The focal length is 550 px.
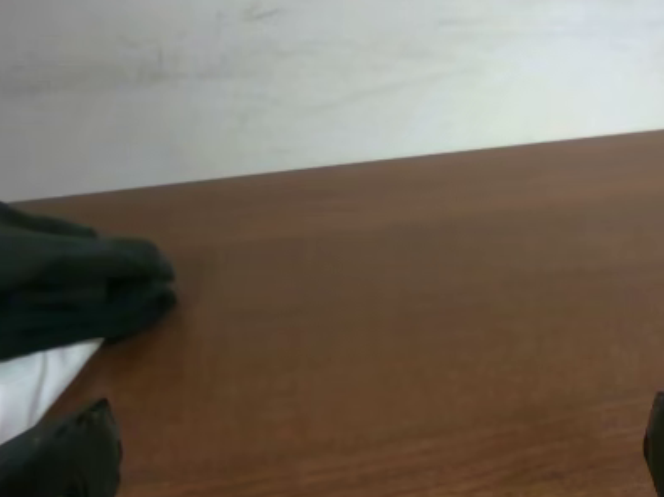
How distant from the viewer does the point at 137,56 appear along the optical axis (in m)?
0.558

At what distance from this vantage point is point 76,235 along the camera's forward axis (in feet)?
1.309

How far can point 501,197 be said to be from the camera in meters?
0.512

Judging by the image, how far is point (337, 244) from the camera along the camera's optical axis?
0.477 metres

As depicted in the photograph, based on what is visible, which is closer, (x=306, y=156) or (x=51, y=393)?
(x=51, y=393)

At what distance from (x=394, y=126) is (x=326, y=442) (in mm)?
387

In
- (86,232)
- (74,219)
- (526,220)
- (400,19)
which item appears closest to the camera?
(86,232)

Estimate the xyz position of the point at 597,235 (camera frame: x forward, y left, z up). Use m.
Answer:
(0.436, -0.222, 0.010)

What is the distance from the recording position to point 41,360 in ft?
1.100

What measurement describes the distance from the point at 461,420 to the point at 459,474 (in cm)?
3.4

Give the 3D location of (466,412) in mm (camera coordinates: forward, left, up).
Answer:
(304, -76, -92)

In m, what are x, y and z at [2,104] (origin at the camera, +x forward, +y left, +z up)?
(0.582, 0.333, 0.147)

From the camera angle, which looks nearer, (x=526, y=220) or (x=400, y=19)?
(x=526, y=220)

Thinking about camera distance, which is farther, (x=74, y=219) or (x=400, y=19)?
(x=74, y=219)

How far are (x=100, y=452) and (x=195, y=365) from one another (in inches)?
11.16

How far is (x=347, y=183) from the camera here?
57.6cm

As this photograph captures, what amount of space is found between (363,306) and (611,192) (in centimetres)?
27.5

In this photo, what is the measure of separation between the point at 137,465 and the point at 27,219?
0.203 metres

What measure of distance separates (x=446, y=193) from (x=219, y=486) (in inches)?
13.46

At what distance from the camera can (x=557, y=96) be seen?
0.581m

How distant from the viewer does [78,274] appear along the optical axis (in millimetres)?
345

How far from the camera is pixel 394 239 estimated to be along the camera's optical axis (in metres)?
0.471

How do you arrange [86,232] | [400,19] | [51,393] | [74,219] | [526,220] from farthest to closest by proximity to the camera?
[74,219] → [400,19] → [526,220] → [86,232] → [51,393]
